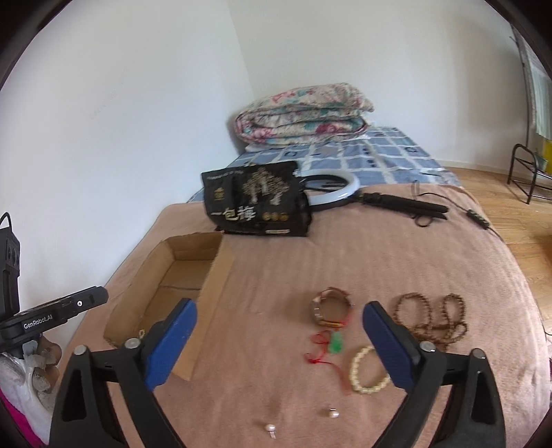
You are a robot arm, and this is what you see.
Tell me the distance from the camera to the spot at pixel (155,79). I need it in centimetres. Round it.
Approximately 54cm.
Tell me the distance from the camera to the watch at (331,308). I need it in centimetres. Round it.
Approximately 28cm.
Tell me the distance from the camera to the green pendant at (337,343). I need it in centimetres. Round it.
Approximately 23cm.
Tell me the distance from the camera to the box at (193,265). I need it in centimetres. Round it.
Approximately 41cm.
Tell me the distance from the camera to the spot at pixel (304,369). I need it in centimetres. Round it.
Approximately 22cm.
